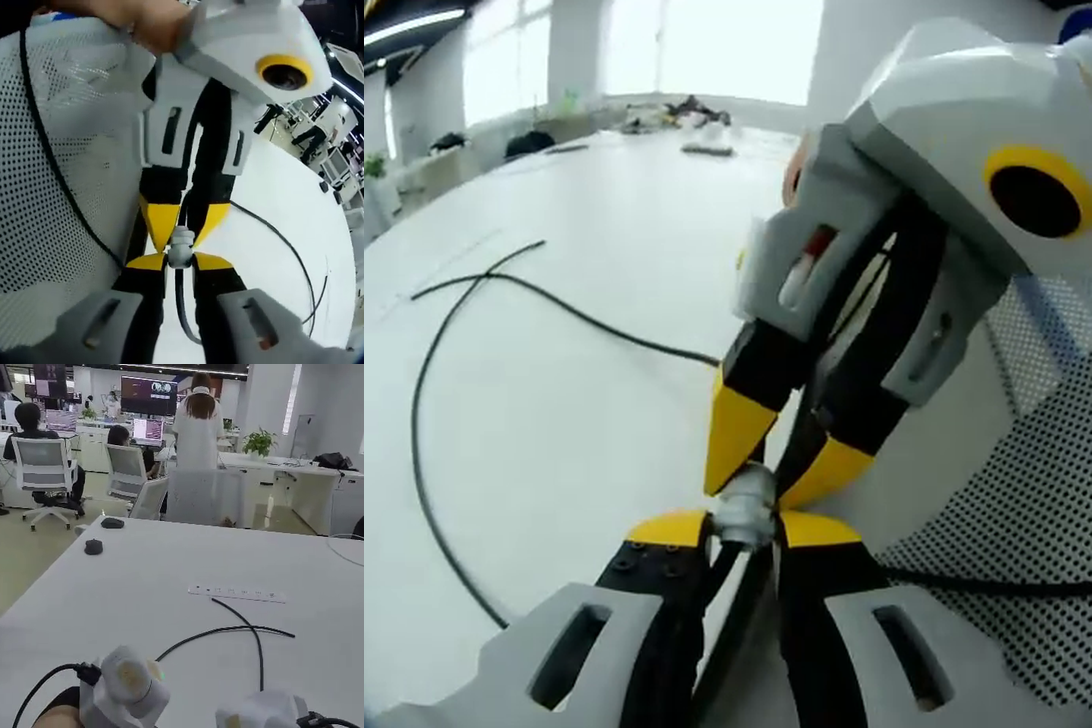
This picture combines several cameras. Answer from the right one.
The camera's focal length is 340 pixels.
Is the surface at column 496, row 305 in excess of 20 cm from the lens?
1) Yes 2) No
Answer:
1
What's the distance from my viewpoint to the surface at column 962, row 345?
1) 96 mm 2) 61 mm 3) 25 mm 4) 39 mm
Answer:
1
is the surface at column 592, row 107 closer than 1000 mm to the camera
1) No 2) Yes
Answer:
1
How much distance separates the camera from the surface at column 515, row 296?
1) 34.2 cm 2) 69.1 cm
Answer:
1
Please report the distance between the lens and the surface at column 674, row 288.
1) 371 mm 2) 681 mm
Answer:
1
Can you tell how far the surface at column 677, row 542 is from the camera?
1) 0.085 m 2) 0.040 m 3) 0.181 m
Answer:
1
